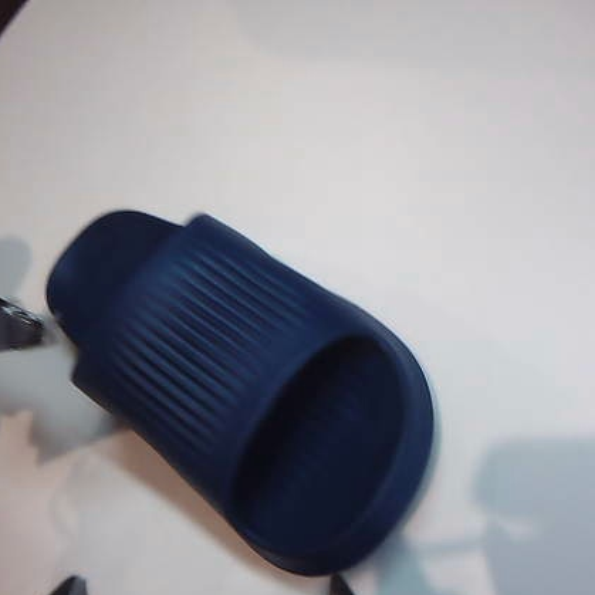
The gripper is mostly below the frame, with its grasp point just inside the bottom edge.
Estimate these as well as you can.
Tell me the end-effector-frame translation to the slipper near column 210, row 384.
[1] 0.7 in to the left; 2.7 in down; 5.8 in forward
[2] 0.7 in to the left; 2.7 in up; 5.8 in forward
1
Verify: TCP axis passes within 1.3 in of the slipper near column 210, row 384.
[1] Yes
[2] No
2
